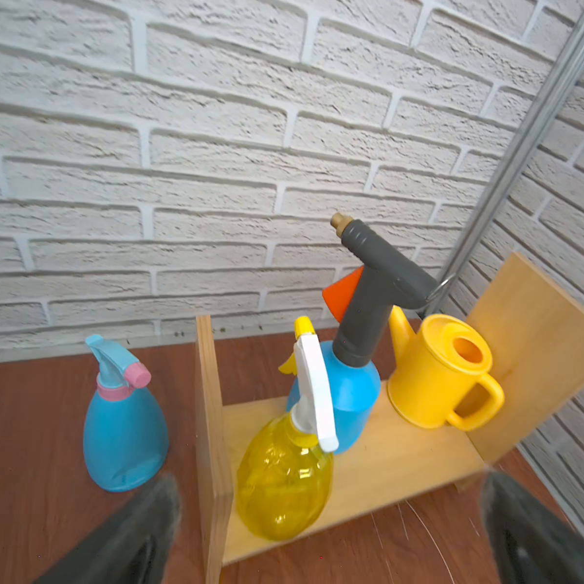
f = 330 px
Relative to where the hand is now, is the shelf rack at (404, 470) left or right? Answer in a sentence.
The shelf rack at (404, 470) is positioned to the gripper's right.
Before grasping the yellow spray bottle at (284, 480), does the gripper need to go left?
Yes.
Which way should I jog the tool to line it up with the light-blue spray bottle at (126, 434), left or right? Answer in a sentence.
With the gripper as reference, the light-blue spray bottle at (126, 434) sits to the left.
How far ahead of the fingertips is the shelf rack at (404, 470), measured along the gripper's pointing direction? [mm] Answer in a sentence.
Ignoring sideways offset, the shelf rack at (404, 470) is ahead of the fingertips along the approach axis by 208 millimeters.
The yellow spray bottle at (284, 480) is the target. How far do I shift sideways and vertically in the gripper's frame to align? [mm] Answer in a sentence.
In gripper coordinates, pointing the fingers straight at the yellow spray bottle at (284, 480) calls for a shift of 39 millimeters left and 158 millimeters down.
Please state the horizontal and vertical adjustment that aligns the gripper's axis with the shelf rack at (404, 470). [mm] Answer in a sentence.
Aligning the claw with the shelf rack at (404, 470) in the tool frame takes 88 millimeters right and 265 millimeters down.
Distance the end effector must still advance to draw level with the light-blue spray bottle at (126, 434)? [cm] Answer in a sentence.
Depth-wise, along the approach, the light-blue spray bottle at (126, 434) lies in front of the fingers by 17.6 centimeters.
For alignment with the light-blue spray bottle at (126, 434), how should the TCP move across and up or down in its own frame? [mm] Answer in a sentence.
Aligning the claw with the light-blue spray bottle at (126, 434) in gripper coordinates takes 207 millimeters left and 173 millimeters down.
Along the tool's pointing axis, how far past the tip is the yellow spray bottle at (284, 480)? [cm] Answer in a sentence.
Along where the gripper points, the separation between its tips and the yellow spray bottle at (284, 480) is 11.7 centimeters.
